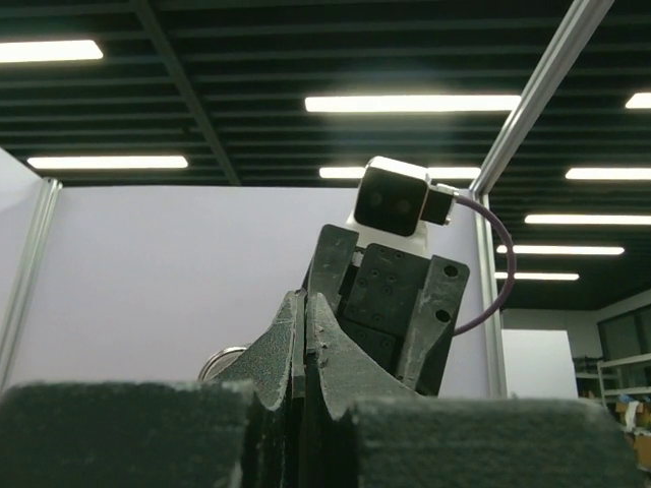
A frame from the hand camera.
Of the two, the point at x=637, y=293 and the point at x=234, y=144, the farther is the point at x=637, y=293.
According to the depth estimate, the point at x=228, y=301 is 0.94 m from the camera.
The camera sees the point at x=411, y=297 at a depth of 0.26 m.
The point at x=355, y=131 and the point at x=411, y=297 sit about 2.59 m from each other.
